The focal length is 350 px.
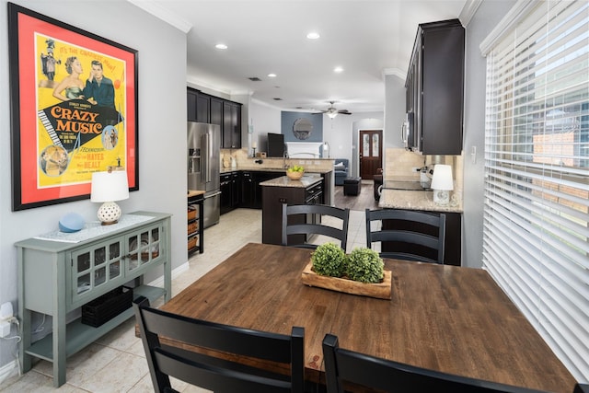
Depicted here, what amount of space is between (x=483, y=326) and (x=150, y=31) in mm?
3289

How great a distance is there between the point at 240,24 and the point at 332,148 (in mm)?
9704

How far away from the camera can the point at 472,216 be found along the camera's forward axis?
9.01ft

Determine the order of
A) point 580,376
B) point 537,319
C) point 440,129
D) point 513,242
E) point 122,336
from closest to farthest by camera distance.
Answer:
point 580,376, point 537,319, point 513,242, point 122,336, point 440,129

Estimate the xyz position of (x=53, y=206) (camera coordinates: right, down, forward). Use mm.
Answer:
(-1568, 66, 2295)

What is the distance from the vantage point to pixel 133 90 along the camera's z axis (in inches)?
114

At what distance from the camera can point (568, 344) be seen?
1.37 m

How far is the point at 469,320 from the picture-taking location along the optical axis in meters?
1.17

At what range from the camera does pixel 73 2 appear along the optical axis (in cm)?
236

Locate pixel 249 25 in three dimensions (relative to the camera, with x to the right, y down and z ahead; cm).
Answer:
(-46, -176, 361)

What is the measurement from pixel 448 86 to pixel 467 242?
4.29 feet

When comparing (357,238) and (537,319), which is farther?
(357,238)

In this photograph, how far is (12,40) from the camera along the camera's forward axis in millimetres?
1994

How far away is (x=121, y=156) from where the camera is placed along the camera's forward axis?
110 inches

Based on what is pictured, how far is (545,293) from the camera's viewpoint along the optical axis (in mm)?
1541

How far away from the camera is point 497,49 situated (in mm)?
2229

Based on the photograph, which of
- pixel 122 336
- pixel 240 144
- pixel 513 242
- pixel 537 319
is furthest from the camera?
pixel 240 144

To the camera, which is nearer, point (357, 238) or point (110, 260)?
point (110, 260)

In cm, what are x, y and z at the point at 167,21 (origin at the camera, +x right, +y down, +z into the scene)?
(-118, -162, 327)

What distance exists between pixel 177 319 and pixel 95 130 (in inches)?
88.0

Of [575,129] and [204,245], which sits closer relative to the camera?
[575,129]

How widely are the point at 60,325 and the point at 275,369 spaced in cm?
162

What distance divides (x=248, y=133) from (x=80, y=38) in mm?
5728
